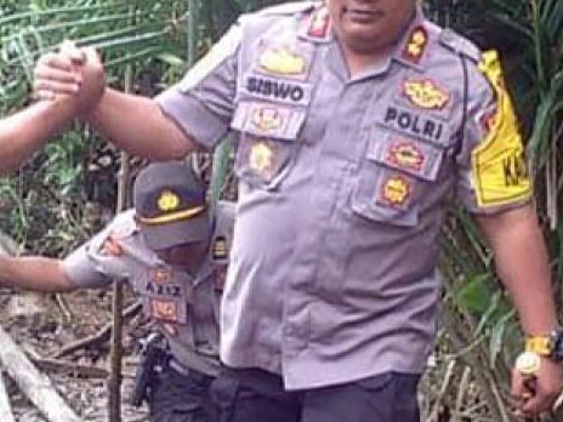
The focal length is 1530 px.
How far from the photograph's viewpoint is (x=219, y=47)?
3073 mm

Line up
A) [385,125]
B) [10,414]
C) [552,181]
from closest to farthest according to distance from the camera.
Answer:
[385,125], [552,181], [10,414]

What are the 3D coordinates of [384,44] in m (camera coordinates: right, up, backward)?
(0.19, 0.31, -2.86)

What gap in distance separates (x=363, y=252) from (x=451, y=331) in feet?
4.68

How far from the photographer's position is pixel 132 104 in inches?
121

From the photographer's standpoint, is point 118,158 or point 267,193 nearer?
point 267,193

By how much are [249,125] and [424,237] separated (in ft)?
1.30

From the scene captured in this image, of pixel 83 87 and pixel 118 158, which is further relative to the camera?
pixel 118 158

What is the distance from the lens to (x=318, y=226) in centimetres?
286

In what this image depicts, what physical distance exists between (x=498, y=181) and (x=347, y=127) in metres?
0.30

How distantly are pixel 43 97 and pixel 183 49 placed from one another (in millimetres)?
1547

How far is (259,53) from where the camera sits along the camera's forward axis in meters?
2.97

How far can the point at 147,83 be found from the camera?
697 centimetres

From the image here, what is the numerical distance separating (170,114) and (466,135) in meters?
0.61

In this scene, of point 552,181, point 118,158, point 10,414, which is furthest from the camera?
point 118,158

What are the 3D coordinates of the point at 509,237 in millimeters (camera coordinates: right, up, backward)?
(425, -49, -2894)

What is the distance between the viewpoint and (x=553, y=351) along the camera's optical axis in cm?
287

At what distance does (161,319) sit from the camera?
13.3 ft

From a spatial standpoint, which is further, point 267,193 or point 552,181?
point 552,181

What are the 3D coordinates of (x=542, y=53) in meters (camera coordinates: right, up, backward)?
(0.63, 0.38, -3.73)

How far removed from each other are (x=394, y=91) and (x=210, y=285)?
128 centimetres

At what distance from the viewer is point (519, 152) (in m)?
2.91

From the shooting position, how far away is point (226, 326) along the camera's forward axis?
3.02 m
